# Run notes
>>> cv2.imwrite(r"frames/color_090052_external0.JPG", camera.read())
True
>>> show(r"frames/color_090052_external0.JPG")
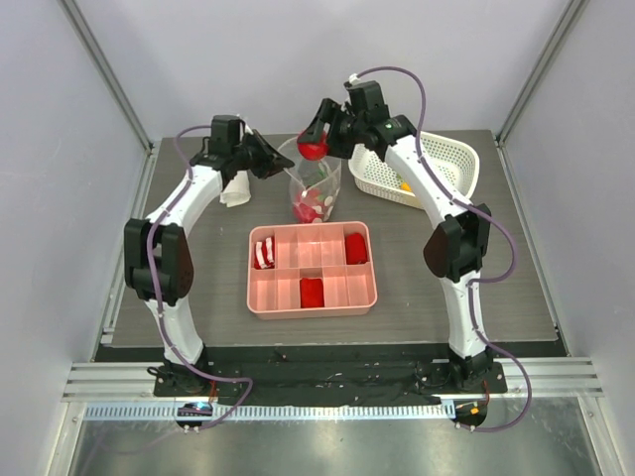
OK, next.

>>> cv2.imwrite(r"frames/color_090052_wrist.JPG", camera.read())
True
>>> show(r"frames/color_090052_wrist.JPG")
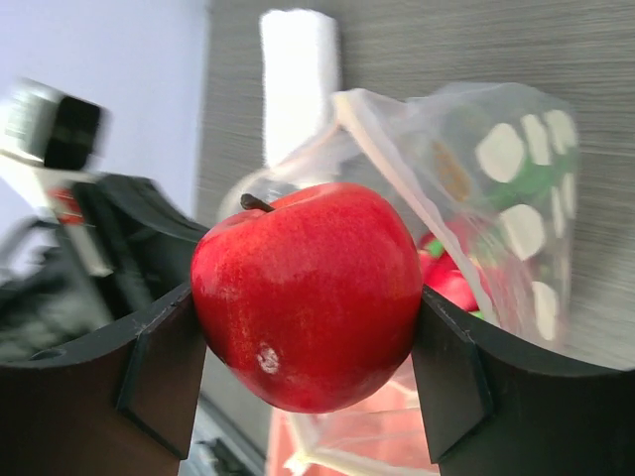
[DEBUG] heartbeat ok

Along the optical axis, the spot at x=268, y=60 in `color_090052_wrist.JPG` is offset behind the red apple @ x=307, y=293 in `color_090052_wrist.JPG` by 31.1 centimeters.
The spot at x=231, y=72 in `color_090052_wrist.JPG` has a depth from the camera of 56.6 centimeters.
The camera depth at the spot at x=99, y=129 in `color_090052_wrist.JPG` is 23.5 centimeters.
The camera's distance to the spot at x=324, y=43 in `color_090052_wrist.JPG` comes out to 39.8 centimeters.
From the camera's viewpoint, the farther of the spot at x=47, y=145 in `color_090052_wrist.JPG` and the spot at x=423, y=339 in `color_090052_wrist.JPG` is the spot at x=47, y=145 in `color_090052_wrist.JPG`.
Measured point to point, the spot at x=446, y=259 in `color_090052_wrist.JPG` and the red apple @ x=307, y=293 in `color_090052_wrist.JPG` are 19.5 centimeters apart.
